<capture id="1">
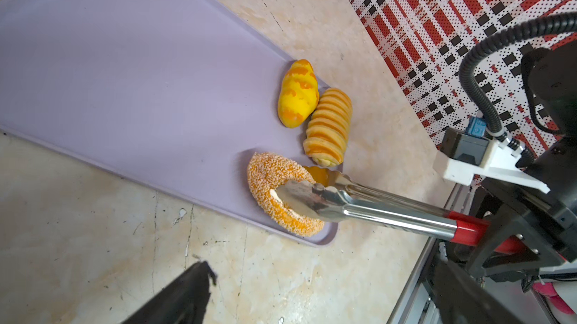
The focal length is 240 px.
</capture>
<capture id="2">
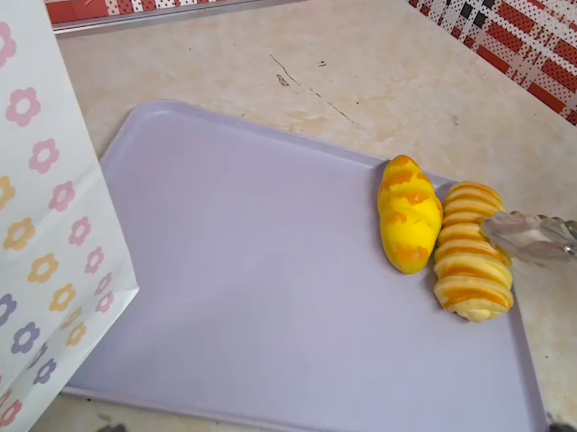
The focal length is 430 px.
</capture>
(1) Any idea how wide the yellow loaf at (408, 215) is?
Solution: 59 mm
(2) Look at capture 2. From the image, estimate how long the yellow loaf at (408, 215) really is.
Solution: 116 mm
